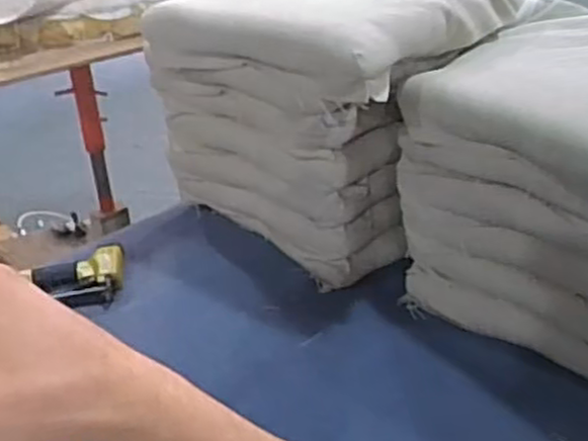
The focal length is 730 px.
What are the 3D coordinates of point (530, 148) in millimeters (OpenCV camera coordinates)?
(311, -95, 928)

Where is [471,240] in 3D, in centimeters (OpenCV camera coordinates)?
(26.7, 3.0, 107.7)

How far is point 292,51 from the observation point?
1014 mm

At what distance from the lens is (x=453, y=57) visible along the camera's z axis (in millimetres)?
1146

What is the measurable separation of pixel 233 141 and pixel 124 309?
0.337m

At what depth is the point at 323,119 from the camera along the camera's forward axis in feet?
3.524

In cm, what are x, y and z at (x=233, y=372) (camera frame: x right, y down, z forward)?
(-9.2, 23.6, 114.6)

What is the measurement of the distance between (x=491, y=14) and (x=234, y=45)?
15.98 inches

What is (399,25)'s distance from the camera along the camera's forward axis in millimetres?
1026

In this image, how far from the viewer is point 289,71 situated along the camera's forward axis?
1045 millimetres

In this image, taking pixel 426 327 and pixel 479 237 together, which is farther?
pixel 426 327

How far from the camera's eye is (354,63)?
0.973m

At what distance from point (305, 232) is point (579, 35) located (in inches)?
21.84

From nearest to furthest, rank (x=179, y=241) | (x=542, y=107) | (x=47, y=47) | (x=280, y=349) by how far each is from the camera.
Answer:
(x=542, y=107), (x=280, y=349), (x=179, y=241), (x=47, y=47)

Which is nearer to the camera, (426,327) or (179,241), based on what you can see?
(426,327)

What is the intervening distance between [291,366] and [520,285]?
0.364 meters

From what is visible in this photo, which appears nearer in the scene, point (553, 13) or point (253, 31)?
point (253, 31)

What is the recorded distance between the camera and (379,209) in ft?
3.935

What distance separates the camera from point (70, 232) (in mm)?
2326

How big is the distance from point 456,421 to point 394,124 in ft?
1.489

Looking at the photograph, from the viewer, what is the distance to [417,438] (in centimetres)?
100.0

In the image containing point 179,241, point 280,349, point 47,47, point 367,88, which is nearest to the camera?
point 367,88

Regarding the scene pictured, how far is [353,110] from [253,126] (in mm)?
196
